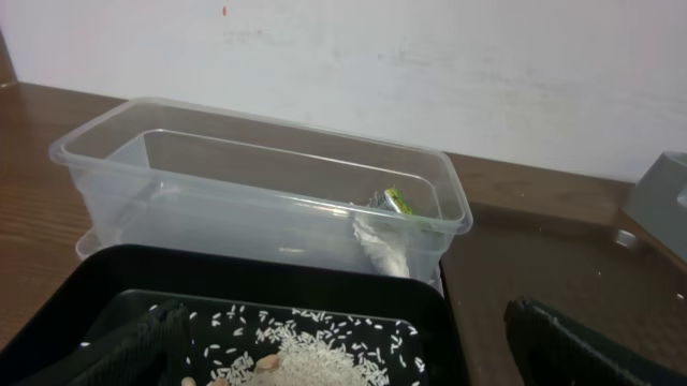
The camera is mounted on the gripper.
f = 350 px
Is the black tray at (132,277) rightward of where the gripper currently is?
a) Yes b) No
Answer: b
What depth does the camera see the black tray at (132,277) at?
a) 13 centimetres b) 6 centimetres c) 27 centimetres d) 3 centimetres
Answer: c
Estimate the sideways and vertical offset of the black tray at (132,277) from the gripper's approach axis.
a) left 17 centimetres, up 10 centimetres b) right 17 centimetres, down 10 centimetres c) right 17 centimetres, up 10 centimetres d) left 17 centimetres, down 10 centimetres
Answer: d
